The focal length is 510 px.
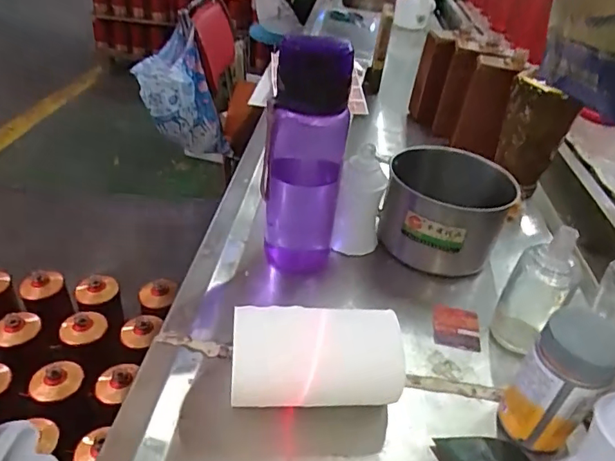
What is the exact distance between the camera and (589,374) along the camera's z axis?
33.3 cm

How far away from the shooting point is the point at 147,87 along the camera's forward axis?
3.746ft

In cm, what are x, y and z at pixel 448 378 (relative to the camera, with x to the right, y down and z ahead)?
(12.2, 12.8, 44.1)

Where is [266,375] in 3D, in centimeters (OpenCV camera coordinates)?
(-3.0, 10.6, 37.4)

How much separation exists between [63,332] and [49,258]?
0.716 meters

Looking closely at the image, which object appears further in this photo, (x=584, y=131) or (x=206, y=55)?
(x=206, y=55)

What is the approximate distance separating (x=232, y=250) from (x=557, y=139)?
0.456 m

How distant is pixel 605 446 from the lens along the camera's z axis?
0.319m

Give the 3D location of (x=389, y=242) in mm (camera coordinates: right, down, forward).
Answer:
(92, 13, 571)

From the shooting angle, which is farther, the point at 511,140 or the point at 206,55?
the point at 206,55

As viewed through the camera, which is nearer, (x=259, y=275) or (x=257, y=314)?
(x=257, y=314)

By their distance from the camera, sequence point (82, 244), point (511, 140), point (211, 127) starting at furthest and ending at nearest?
point (82, 244)
point (211, 127)
point (511, 140)

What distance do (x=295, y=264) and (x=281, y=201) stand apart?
0.072m

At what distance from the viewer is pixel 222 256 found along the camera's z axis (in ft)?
1.784

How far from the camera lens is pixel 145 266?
1.457m

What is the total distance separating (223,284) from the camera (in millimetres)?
534

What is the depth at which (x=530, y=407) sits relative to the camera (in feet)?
1.212

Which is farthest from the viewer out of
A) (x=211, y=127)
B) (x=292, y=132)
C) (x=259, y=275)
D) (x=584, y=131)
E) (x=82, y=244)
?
(x=82, y=244)

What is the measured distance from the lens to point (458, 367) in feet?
1.481

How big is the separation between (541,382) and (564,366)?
2.2cm

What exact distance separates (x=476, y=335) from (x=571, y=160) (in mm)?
346

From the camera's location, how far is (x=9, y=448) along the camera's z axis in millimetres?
257

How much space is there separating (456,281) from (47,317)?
0.887 meters
